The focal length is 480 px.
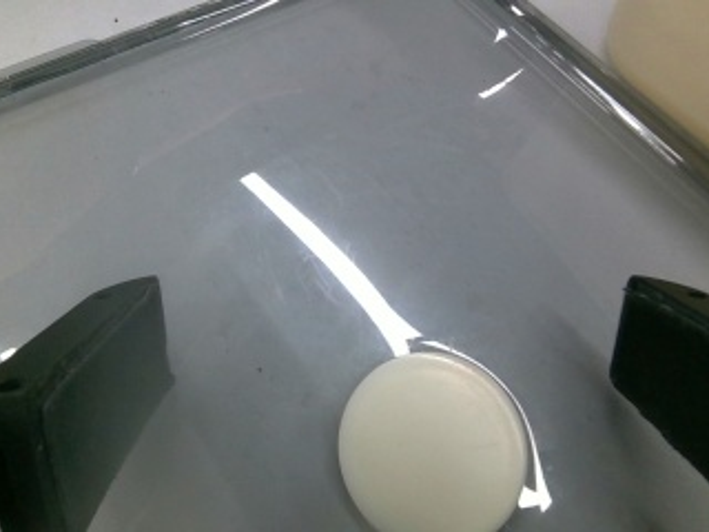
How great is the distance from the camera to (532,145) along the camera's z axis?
131 millimetres

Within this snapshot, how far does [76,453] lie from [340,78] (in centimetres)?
12.1

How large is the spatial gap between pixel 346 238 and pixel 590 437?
0.068 metres

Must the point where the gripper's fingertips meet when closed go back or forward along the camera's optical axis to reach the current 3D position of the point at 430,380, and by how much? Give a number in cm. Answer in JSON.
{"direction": "back", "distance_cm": 1.9}

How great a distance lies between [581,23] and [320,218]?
0.359 feet

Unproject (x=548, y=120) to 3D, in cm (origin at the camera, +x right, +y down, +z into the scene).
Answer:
(5.4, -4.1, 13.5)

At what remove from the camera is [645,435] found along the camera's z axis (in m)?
0.096

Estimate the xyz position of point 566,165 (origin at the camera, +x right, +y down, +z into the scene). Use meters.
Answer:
(0.056, -0.027, 0.128)

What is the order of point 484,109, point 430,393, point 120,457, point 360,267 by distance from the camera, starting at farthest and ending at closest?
point 484,109 → point 360,267 → point 430,393 → point 120,457

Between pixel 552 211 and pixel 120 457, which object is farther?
pixel 552 211

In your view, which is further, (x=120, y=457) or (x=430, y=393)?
(x=430, y=393)

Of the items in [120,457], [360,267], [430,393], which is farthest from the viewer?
[360,267]

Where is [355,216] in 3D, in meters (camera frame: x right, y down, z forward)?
(0.000, -0.013, 0.122)

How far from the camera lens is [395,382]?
3.65 inches

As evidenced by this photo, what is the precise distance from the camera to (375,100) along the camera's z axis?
5.53 inches

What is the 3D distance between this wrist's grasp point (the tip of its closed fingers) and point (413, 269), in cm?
0.9

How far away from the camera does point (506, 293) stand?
0.111 m

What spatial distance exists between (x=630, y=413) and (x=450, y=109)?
89mm

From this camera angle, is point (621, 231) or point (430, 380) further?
point (621, 231)

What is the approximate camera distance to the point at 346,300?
0.111 m

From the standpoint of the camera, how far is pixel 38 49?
0.156m

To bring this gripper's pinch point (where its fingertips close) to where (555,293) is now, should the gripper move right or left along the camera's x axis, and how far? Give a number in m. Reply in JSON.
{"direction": "right", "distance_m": 0.039}

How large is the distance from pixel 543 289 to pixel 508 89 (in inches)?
2.53

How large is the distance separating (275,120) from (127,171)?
1.71 inches

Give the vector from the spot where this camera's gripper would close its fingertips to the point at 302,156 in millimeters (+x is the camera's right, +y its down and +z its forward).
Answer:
(-21, -36, 19)

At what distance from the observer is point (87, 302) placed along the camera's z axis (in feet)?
0.244

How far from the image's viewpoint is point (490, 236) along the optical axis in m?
0.118
